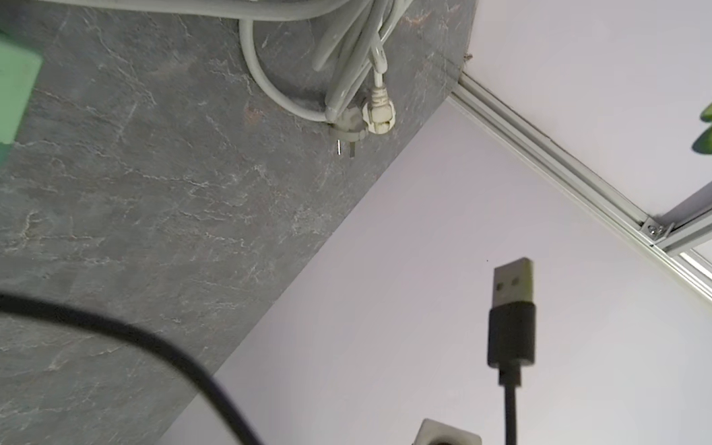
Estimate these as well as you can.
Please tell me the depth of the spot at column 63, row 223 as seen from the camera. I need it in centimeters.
25.5
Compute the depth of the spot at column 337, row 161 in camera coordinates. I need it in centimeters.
48.6
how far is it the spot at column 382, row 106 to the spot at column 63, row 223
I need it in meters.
0.265
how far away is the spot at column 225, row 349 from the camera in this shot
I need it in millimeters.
545
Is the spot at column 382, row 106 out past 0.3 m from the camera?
yes
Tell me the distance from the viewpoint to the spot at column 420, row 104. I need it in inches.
23.2
